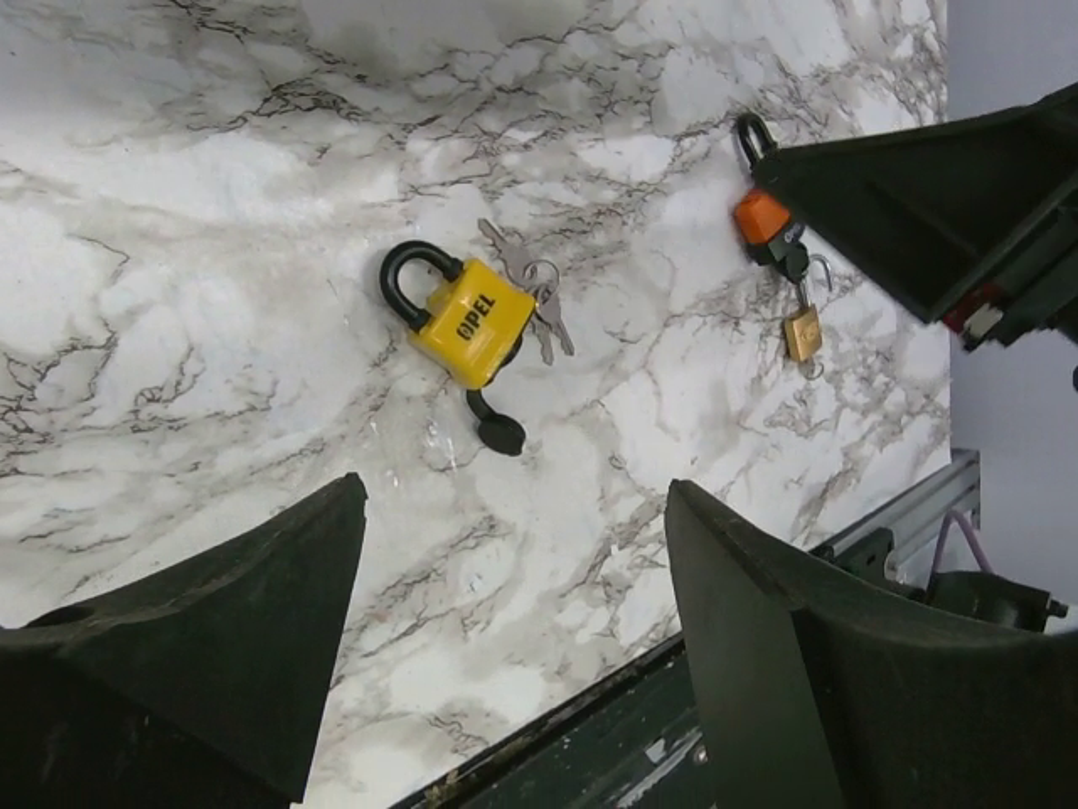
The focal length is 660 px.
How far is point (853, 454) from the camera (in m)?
0.553
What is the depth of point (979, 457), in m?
0.709
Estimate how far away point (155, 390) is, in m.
0.230
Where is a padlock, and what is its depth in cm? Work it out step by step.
Location: (469, 327)
Endpoints: (439, 363), (531, 297)
Apparent size = sqrt((531 - 439)**2 + (363 - 297)**2) = 113 px
Physical size ~ 5.0 cm
Depth = focal length * physical size / apparent size = 660 * 5.0 / 113 = 29.2 cm
